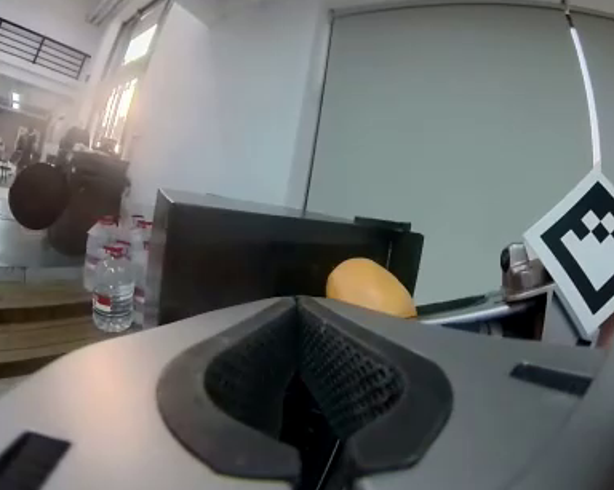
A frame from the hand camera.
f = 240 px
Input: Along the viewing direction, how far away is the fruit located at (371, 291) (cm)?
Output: It's 18.8 centimetres away.
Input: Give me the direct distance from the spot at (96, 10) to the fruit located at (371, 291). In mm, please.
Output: 9402 millimetres
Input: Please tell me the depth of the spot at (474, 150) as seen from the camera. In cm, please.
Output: It's about 125.8 centimetres away.
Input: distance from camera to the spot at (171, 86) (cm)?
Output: Close to 211.6 centimetres.
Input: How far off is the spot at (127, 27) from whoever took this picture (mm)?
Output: 3935 millimetres or so.
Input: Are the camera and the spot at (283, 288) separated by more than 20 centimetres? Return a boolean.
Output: true
